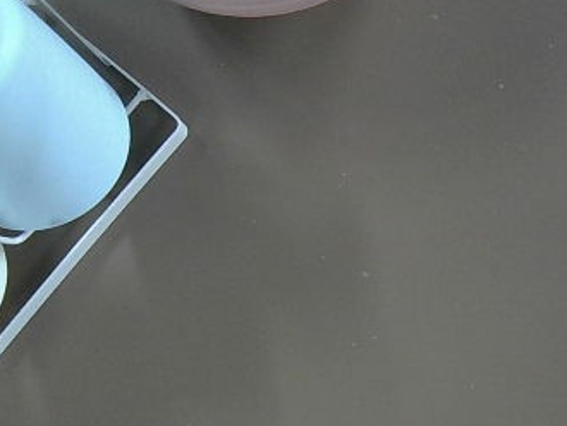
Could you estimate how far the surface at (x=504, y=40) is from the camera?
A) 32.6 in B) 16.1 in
B
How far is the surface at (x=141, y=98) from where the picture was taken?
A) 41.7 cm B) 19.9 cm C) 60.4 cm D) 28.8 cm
A
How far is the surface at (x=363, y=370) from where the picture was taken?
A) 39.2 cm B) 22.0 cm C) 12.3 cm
A
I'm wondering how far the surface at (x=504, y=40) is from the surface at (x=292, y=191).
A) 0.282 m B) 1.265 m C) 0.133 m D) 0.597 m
C
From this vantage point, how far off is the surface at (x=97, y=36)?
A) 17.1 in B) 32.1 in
A
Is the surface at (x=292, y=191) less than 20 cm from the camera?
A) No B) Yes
A
